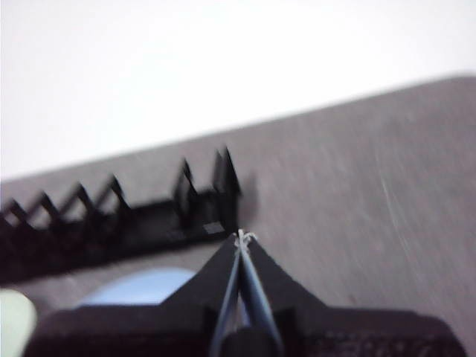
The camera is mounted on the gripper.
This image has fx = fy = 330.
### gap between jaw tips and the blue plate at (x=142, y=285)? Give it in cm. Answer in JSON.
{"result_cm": 27.6}

